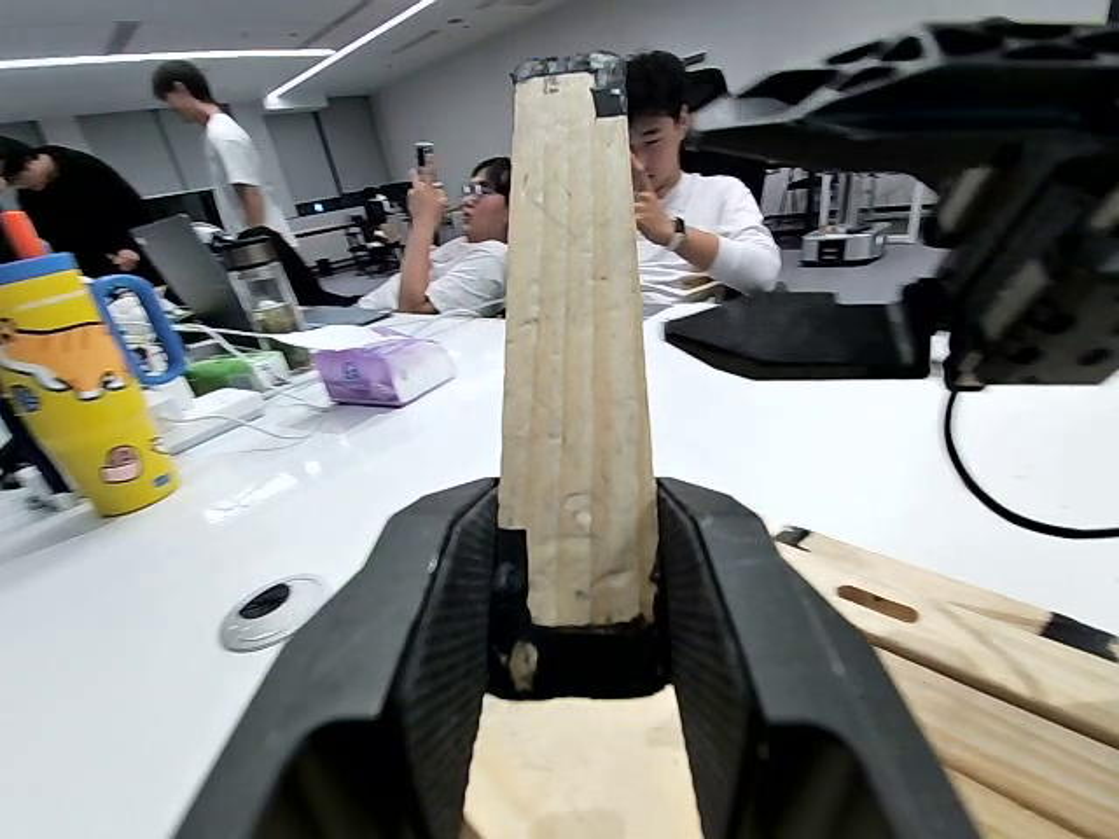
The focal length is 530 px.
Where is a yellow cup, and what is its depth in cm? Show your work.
Position in the image: (67, 367)
Edges: (92, 282), (92, 502)
Apparent size = 502 - 282 = 220 px
Physical size ≈ 18.6 cm
Distance = focal length * physical size / apparent size = 530 * 18.6 / 220 = 44.8 cm
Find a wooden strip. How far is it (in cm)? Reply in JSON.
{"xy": [1051, 769], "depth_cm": 14.7}
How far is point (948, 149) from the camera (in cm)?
11.0
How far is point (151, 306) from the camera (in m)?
0.485
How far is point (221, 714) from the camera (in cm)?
24.7
